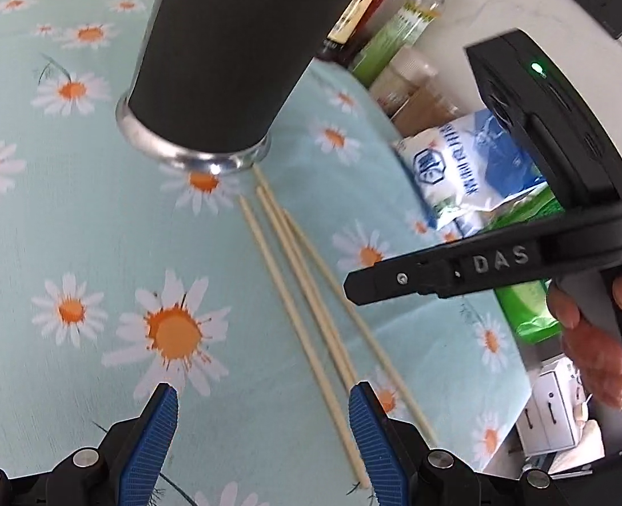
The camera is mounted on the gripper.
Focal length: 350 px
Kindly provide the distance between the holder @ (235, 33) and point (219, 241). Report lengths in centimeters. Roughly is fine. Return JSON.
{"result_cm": 12}
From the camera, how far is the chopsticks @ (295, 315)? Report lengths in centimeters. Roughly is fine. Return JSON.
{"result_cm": 20}
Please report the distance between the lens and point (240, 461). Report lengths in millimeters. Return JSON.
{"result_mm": 144}
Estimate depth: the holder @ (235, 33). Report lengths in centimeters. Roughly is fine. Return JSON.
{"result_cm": 15}
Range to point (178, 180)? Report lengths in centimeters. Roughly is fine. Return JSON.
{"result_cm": 21}
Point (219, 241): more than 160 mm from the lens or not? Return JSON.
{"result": true}
